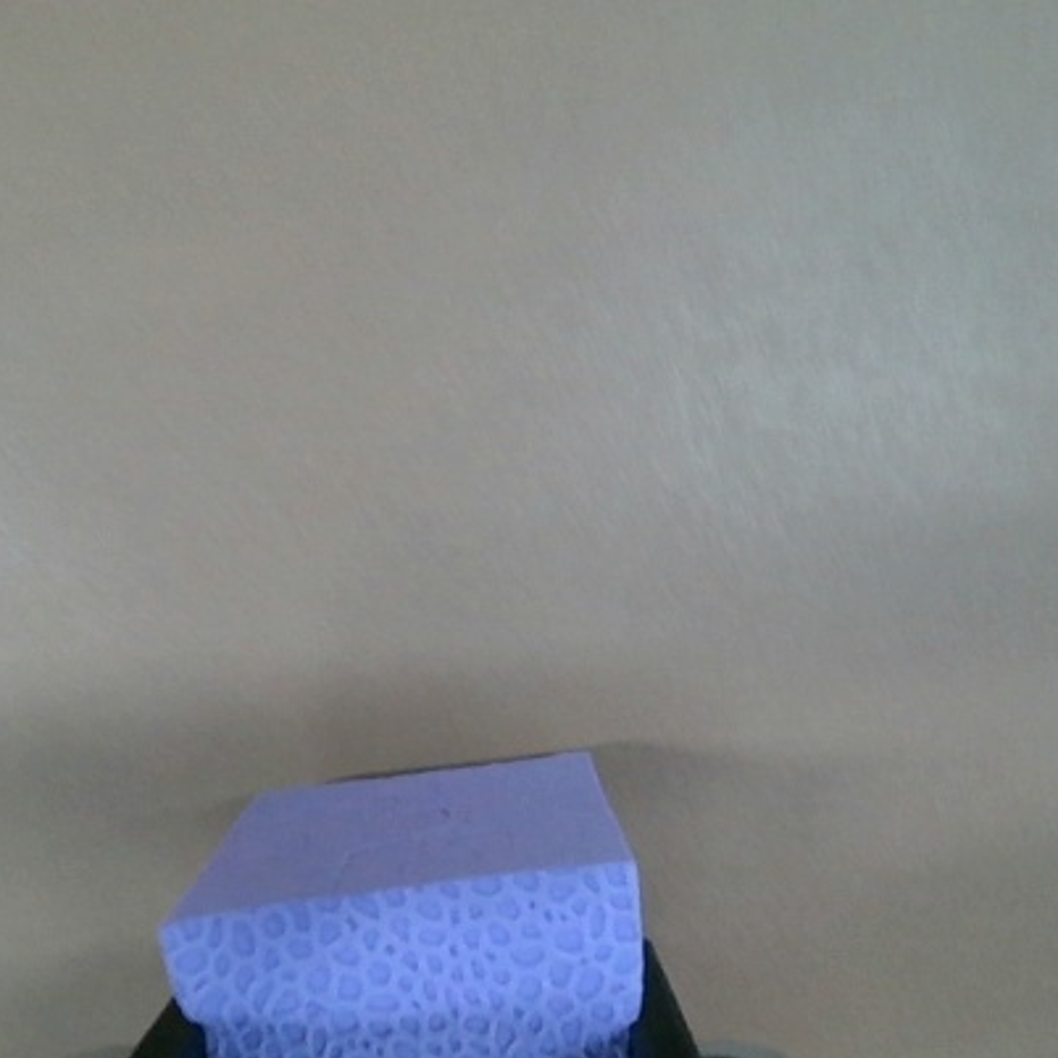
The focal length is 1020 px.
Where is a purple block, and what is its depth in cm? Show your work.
Pixel: (406, 954)
Opposite edges: (212, 1042), (640, 987)
Size in the image = sqrt((640 - 212)^2 + (1042 - 987)^2) = 432 px
Real size: about 5.5 cm
Distance = focal length * real size / size in the image = 1020 * 5.5 / 432 = 13.0 cm
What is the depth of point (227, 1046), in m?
0.130
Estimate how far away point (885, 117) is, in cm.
19.0
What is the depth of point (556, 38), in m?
0.189
